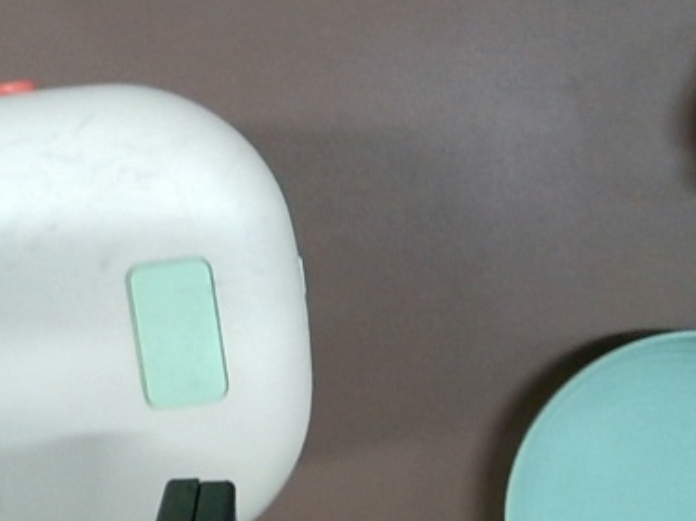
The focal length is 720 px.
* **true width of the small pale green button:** 25 mm
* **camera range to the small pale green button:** 215 mm
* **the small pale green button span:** 44 mm
